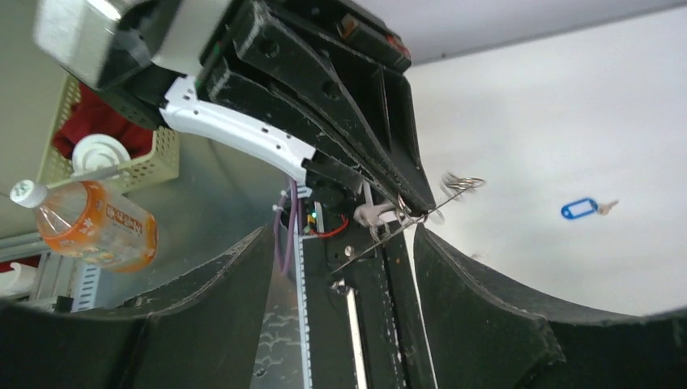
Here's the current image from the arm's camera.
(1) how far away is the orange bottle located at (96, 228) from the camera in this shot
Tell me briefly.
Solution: About 45.0 cm from the camera.
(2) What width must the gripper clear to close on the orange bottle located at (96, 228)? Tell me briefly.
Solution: About 10.1 cm, judging by the image.
